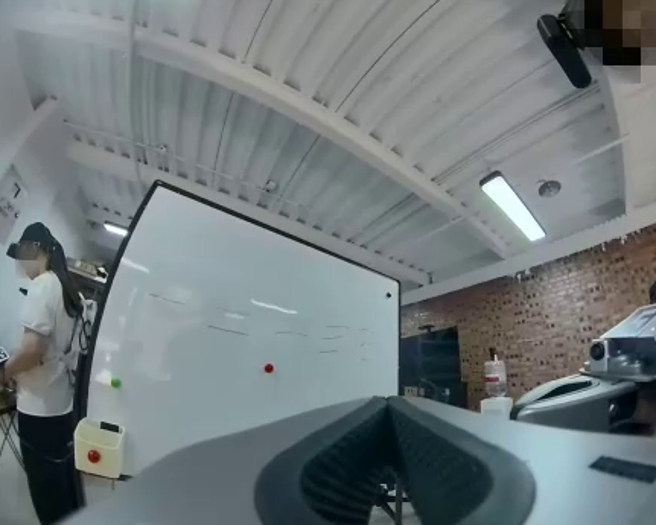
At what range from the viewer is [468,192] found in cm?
238.9

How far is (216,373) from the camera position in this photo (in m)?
0.753

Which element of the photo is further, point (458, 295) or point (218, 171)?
point (458, 295)

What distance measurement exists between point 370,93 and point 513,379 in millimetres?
3881

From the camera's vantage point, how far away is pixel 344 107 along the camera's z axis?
1807 mm

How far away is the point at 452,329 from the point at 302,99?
306.0 cm

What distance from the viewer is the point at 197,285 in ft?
2.704

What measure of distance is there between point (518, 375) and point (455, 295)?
176.9cm

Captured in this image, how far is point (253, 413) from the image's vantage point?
75.8 cm

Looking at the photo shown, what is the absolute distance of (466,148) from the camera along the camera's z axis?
189.0cm

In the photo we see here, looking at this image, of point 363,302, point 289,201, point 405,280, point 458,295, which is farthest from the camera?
point 405,280

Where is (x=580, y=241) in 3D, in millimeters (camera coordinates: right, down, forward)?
(3482, -379, 2011)

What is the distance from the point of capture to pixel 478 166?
79.59 inches

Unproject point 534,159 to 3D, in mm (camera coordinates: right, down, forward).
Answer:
(2100, -1173, 1699)

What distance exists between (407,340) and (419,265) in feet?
5.505

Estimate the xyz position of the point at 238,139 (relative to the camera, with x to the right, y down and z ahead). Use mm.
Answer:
(-986, -1283, 2322)

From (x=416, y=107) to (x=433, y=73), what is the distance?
32.6 centimetres

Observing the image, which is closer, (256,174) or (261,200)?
(256,174)

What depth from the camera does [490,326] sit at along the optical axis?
2.915 m

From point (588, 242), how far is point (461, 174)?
2215 millimetres

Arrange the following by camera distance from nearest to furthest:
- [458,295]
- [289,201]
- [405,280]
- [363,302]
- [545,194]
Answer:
[363,302]
[545,194]
[289,201]
[458,295]
[405,280]

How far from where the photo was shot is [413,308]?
4537mm
